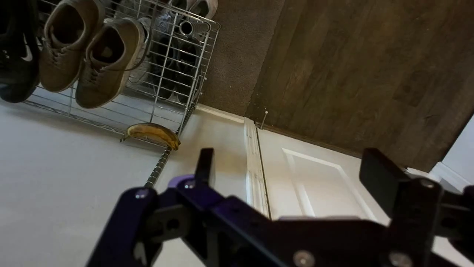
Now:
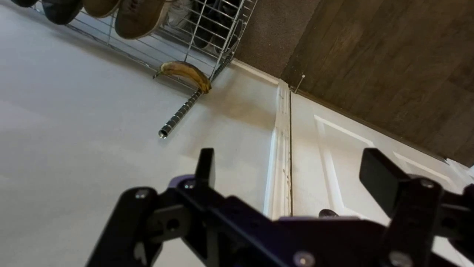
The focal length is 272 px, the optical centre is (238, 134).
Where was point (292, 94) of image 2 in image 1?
[259, 130]
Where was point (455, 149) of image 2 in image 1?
[413, 158]
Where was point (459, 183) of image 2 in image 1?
hidden
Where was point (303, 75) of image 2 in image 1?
[266, 111]
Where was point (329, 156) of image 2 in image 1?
[303, 191]
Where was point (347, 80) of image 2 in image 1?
[306, 110]
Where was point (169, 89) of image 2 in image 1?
[138, 151]
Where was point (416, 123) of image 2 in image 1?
[375, 140]
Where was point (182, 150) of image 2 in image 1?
hidden
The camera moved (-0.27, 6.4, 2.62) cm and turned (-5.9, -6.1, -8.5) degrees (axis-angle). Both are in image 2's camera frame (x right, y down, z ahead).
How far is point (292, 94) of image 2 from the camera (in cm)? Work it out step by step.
In image 1: (259, 130)
Lens distortion: small
Corrected for the turn = (259, 130) rotated by (5.9, 6.1, 8.5) degrees = (291, 107)
Disparity in y = 107 - 94 = 13 px
Pixels from centre = 107 - 134 = -27 px
Depth = (focal length · move down - pixels from centre · move ahead) / disparity = (272 · 6.4 - (-27) · 2.62) / 13 = (1740.8 - (-70.74)) / 13 = 1811.54 / 13 = 139.3 cm
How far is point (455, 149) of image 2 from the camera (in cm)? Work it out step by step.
In image 1: (413, 158)
Lens distortion: small
Corrected for the turn = (413, 158) rotated by (5.9, 6.1, 8.5) degrees = (451, 160)
Disparity in y = 160 - 149 = 11 px
Pixels from centre = 160 - 134 = 26 px
Depth = (focal length · move down - pixels from centre · move ahead) / disparity = (272 · 6.4 - 26 · 2.62) / 11 = (1740.8 - 68.12) / 11 = 1672.68 / 11 = 152.1 cm
